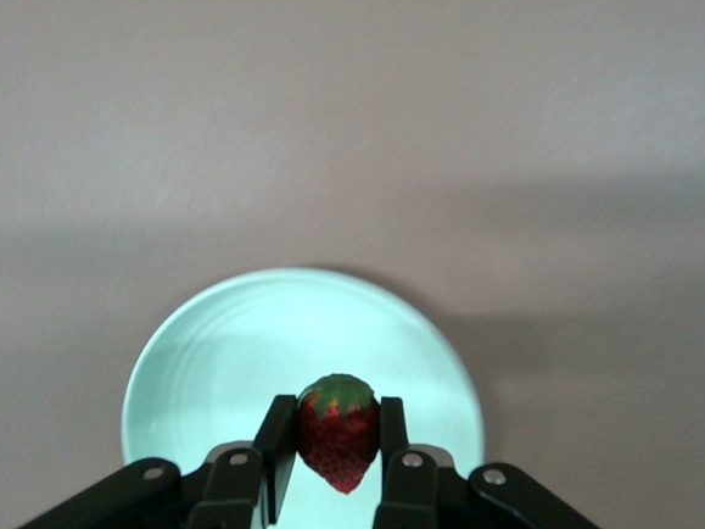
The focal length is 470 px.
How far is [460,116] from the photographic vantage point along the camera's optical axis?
0.247 meters

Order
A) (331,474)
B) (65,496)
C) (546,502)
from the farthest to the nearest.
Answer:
(65,496), (331,474), (546,502)

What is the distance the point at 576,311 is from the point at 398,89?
0.509 ft

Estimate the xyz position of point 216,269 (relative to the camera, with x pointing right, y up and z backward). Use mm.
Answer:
(-78, -3, -274)

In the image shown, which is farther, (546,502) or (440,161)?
(440,161)

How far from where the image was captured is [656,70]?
233 mm

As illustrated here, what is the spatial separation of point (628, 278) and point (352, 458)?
19.1 cm

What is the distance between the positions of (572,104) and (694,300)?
0.415 feet

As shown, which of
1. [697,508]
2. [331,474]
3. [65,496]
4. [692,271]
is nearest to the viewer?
[331,474]

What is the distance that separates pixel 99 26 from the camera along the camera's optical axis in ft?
0.843

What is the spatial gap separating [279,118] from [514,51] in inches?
5.03

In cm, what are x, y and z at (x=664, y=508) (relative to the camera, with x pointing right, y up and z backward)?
(18.5, -14.5, -27.3)

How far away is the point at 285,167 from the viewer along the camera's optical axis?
0.261 meters

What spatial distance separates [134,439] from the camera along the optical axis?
0.889 ft

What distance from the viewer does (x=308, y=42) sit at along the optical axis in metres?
0.248

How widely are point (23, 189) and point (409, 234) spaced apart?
0.738ft

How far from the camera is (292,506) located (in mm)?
289

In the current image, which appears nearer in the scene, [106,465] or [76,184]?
[76,184]

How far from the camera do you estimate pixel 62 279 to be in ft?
0.934

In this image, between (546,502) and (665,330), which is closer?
(546,502)

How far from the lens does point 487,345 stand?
0.266 meters

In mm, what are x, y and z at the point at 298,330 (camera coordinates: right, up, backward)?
(-30, -38, -269)

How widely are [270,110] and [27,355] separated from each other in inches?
8.42
